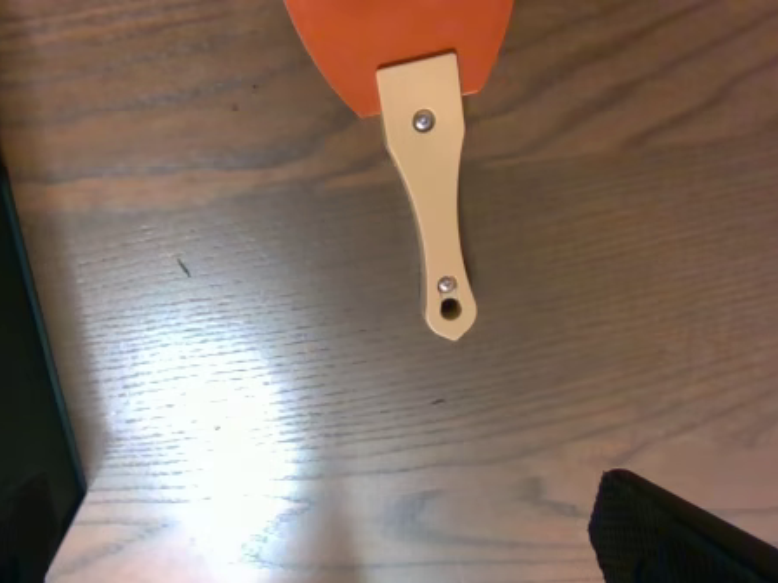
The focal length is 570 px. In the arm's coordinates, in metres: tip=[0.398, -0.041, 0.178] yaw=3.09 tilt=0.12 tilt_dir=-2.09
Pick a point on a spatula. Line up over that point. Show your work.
Spatula: pixel (403, 52)
Where the gripper would land: (301, 257)
Offset right in the image ≈ 0.041 m
Offset up in the image ≈ 0.090 m
Image right, in the arm's axes = (cos(yaw), sin(yaw)) = (cos(3.09), sin(3.09)) = (-0.999, 0.052)
Image up, in the arm's axes = (-sin(yaw), cos(yaw)) = (-0.052, -0.999)
Move = offset right × image right + offset up × image up = 0.041 × (-0.999, 0.052) + 0.090 × (-0.052, -0.999) = (-0.046, -0.088) m
Target = tip + move = (0.398, -0.041) + (-0.046, -0.088) = (0.352, -0.129) m
Distance to move = √((-0.046)² + (-0.088)²) = 0.099 m
Lined up already (within 0.02 m)? 0.099 ≥ 0.02, so no
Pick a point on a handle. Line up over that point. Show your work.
Handle: pixel (419, 84)
Where the gripper would land: (301, 257)
Offset right in the image ≈ 0.048 m
Offset up in the image ≈ 0.079 m
Image right, in the arm's axes = (cos(yaw), sin(yaw)) = (cos(3.09), sin(3.09)) = (-0.999, 0.052)
Image up, in the arm's axes = (-sin(yaw), cos(yaw)) = (-0.052, -0.999)
Move = offset right × image right + offset up × image up = 0.048 × (-0.999, 0.052) + 0.079 × (-0.052, -0.999) = (-0.052, -0.076) m
Target = tip + move = (0.398, -0.041) + (-0.052, -0.076) = (0.346, -0.117) m
Distance to move = √((-0.052)² + (-0.076)²) = 0.092 m
Lined up already (within 0.02 m)? 0.092 ≥ 0.02, so no
